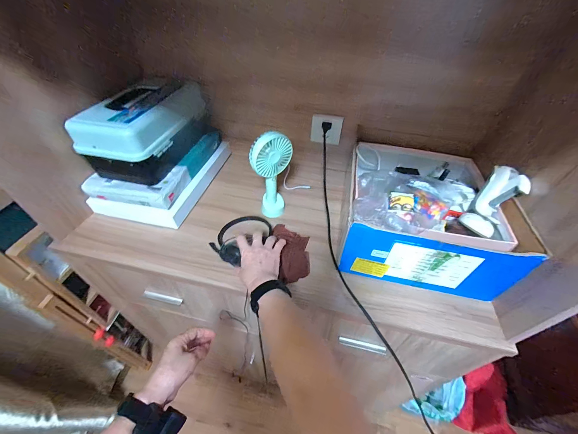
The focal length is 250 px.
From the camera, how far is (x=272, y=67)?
737 millimetres

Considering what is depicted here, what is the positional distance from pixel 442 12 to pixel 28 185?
97.1 centimetres

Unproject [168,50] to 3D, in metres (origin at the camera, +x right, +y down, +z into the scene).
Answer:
(-0.292, -0.404, 0.606)

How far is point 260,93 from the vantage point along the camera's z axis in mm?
772

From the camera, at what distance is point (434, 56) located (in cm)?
60.2

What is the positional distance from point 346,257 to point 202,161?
0.491 metres

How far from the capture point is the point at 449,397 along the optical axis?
0.918 meters

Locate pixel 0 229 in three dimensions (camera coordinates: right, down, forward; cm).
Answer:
(-60.0, 2.7, 52.1)

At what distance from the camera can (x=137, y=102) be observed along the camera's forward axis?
1.919 feet

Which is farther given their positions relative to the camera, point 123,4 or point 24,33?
point 123,4

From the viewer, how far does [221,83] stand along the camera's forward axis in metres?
0.715

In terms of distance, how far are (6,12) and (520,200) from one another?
95.3cm

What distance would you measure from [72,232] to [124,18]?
1.652ft

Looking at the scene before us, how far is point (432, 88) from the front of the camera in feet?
2.074

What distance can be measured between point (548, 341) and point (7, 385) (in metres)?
1.972

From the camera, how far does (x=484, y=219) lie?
1.635ft

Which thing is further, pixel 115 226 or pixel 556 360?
pixel 556 360

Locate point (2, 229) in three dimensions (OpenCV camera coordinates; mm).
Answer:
(-600, 26, 524)

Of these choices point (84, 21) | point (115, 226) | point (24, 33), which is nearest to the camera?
point (24, 33)

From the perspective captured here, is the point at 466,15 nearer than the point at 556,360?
Yes

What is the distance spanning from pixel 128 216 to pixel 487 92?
3.045ft

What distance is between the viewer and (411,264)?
47.5 cm

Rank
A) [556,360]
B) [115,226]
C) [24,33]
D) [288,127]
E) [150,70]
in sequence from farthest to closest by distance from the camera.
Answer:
[556,360], [288,127], [115,226], [150,70], [24,33]
